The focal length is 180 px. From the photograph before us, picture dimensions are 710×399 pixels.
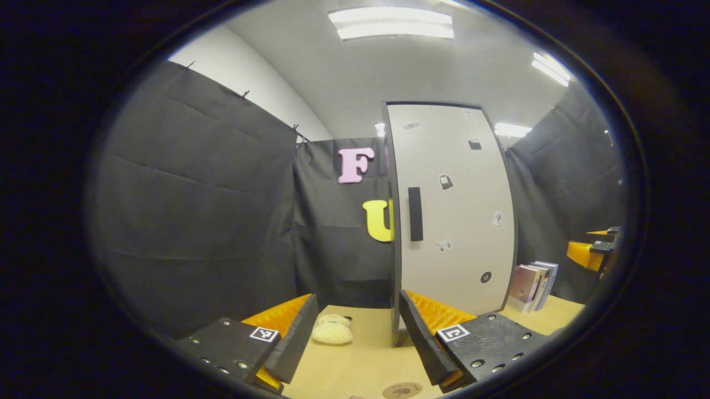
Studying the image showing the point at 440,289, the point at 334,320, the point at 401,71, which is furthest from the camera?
the point at 401,71

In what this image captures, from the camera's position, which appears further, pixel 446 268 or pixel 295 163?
pixel 295 163

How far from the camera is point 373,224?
50.46 inches

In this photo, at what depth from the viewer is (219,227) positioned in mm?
662

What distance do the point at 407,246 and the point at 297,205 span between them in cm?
106.5

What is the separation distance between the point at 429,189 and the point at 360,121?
323.3cm

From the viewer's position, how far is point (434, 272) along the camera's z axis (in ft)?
1.260

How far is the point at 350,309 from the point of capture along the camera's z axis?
0.852 m

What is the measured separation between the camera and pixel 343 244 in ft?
4.036

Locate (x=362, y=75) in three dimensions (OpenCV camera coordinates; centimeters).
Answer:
(10.5, -200.2, 185.6)

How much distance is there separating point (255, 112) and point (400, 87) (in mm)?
2187

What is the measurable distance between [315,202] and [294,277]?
667 millimetres

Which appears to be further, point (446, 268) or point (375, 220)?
point (375, 220)

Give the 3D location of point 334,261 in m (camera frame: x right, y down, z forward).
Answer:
(-0.143, 0.478, 1.195)

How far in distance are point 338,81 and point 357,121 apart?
4.004 ft

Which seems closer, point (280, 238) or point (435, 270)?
point (435, 270)

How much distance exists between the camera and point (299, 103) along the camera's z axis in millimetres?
2215

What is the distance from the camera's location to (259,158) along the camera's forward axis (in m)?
1.009

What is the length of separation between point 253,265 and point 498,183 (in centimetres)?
116.7

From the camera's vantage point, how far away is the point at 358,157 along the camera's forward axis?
60.11 inches

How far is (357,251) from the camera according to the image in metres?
1.209

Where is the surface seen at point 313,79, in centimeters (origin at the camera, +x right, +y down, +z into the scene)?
(-58.4, -198.0, 189.5)

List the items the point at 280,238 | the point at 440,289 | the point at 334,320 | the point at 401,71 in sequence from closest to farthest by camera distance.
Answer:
1. the point at 440,289
2. the point at 334,320
3. the point at 280,238
4. the point at 401,71
